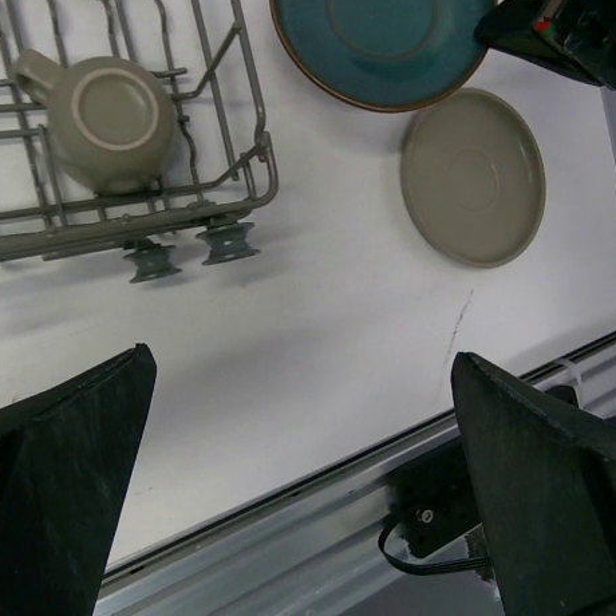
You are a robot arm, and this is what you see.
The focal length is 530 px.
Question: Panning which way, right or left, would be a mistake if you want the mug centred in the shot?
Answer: right

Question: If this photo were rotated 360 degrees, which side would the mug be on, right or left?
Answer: left

